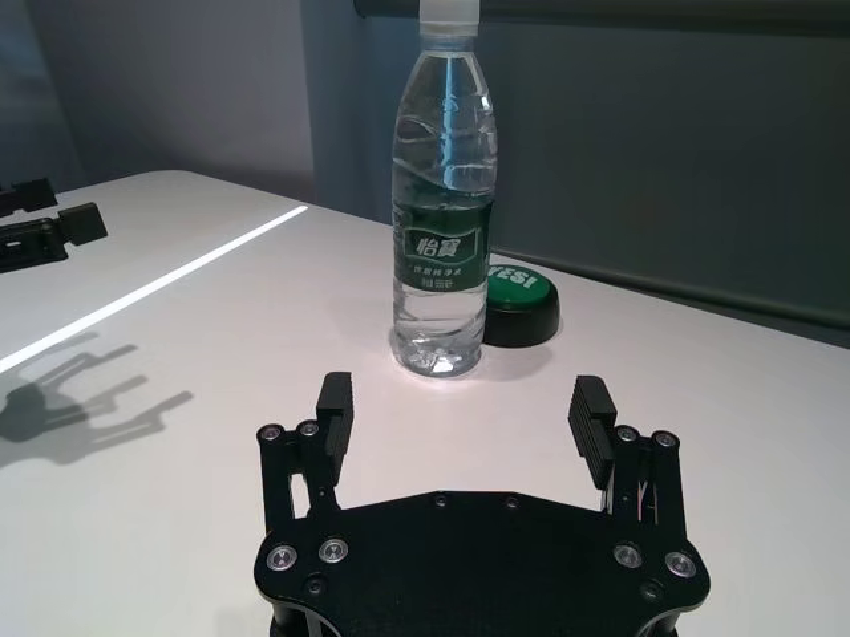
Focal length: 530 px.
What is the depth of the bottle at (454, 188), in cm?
31.7
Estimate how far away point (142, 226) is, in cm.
59.5
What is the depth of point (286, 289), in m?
0.47
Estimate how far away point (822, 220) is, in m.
0.81
